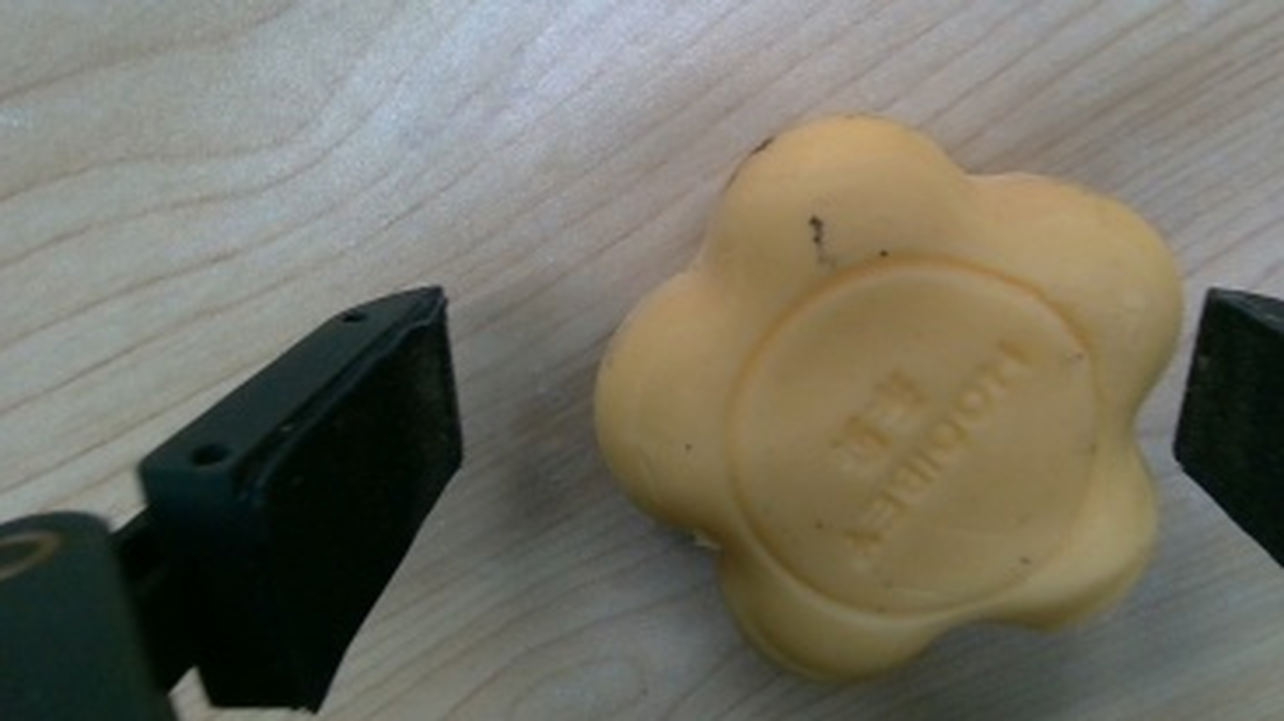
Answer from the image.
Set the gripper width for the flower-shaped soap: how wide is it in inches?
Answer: around 2.4 inches
